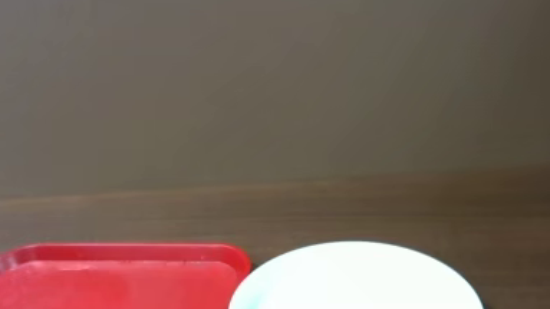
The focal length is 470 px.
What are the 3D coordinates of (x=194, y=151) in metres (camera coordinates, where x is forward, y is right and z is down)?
(0.645, -0.110, -0.003)

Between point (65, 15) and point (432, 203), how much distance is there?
503 millimetres

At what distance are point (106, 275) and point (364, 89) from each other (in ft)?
1.201

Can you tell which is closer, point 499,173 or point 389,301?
point 389,301

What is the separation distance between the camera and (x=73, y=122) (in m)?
0.653

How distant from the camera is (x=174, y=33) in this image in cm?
58.8

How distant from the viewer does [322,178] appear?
62.3 centimetres

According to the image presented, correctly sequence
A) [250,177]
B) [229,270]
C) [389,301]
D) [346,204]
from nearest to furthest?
[389,301], [229,270], [346,204], [250,177]

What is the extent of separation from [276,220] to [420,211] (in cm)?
16.1

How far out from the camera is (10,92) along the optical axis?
2.123ft

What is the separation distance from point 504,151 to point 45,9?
0.607 meters

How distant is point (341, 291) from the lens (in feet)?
1.247

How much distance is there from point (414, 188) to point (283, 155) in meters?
0.176

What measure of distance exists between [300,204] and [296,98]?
0.449 ft

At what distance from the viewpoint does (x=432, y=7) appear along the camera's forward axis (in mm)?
542

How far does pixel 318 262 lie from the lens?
408mm

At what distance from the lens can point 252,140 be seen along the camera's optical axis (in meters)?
0.628

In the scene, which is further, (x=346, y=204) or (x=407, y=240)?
(x=346, y=204)

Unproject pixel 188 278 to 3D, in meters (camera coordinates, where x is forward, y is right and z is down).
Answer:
(0.437, -0.082, 0.118)

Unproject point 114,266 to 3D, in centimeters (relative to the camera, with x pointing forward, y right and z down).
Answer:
(47.3, -16.6, 11.6)

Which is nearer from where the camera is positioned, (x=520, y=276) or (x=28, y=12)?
(x=520, y=276)

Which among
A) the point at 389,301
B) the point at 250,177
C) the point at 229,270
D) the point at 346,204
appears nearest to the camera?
the point at 389,301

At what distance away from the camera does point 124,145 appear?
0.656m
